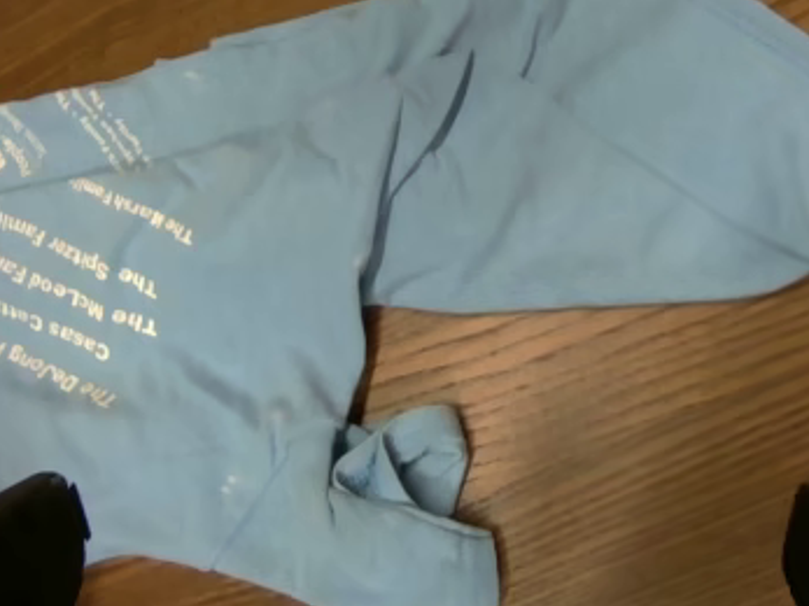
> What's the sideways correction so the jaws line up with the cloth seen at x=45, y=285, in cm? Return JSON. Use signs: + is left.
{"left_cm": 19.5}
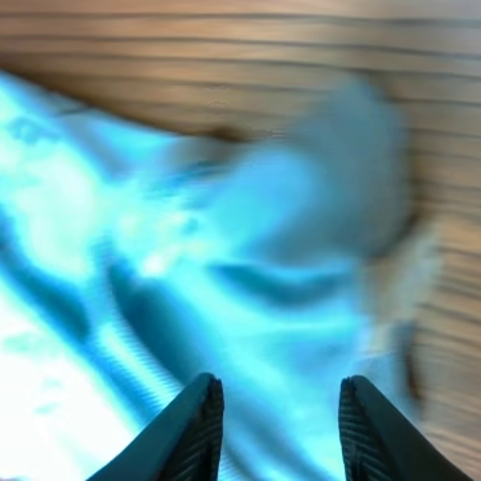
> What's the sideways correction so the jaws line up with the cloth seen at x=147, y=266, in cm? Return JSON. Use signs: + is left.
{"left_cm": 4.8}
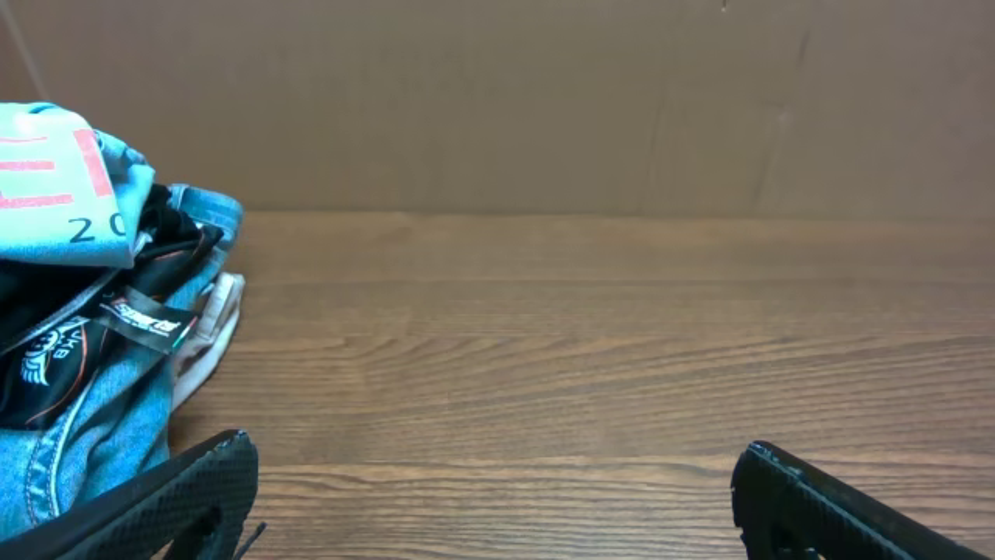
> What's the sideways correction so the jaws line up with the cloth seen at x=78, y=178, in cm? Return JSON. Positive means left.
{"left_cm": 21.2}
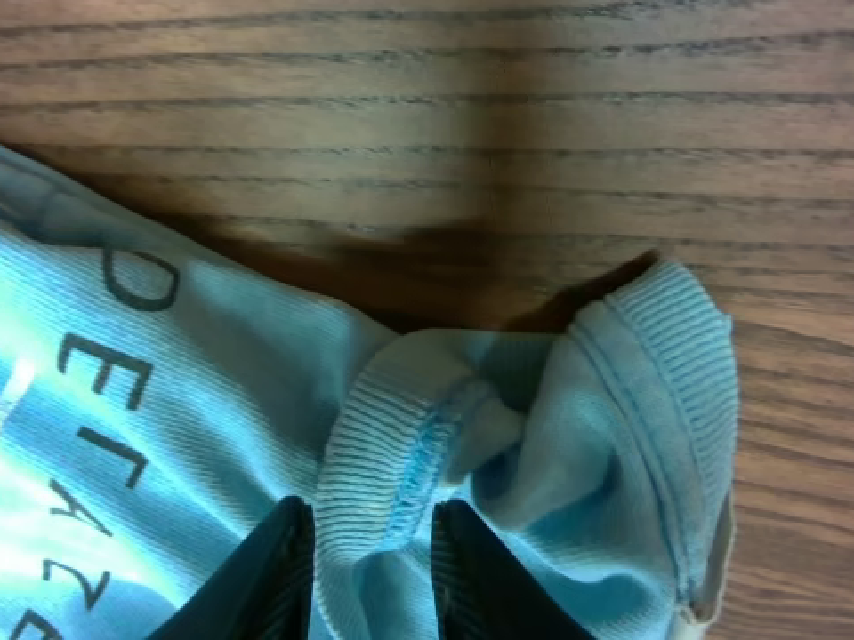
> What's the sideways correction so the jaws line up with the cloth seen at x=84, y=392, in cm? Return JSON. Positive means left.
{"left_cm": 6.2}
